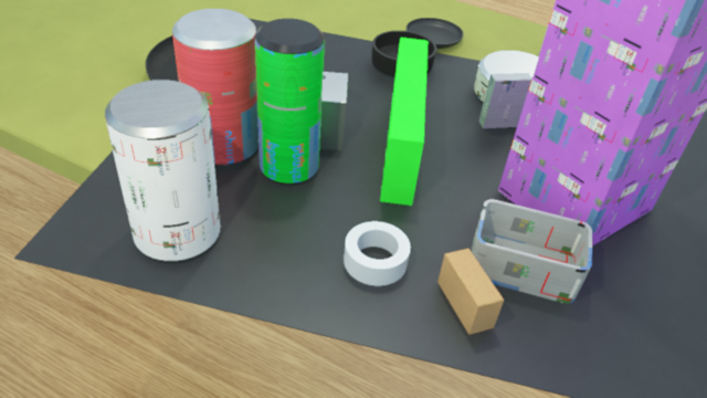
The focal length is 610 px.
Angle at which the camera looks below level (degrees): 42
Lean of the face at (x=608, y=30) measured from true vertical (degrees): 0
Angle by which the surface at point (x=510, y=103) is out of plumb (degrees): 0
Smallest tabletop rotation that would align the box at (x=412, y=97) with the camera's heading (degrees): 3
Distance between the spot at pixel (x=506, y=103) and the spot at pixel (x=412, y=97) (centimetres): 12.7
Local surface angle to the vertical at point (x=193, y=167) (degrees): 0
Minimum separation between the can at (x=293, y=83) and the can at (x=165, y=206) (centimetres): 6.2
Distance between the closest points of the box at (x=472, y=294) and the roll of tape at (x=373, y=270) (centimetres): 2.6
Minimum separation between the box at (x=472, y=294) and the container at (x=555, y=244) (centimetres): 0.8
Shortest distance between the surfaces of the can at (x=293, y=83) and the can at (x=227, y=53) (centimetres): 0.9
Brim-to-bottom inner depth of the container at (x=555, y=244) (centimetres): 3.6
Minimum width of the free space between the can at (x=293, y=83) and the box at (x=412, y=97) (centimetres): 5.9
